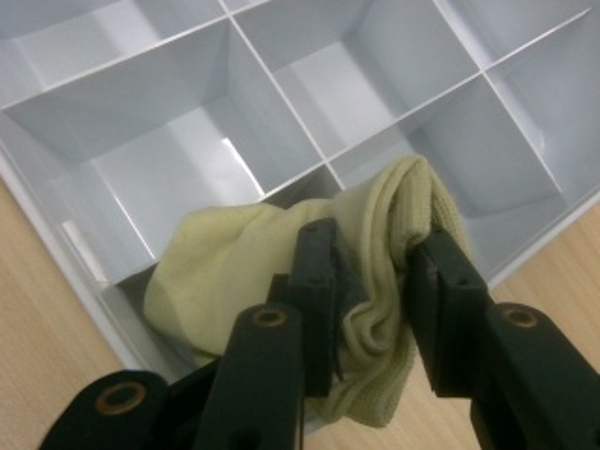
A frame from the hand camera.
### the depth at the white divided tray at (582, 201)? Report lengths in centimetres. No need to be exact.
The camera is 13 cm from the white divided tray at (582, 201).

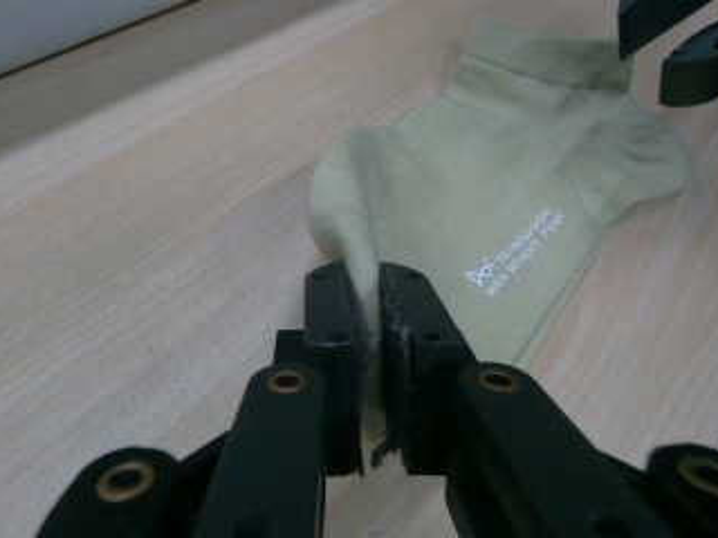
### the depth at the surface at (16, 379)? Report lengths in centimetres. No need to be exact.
The camera is 11 cm from the surface at (16, 379).

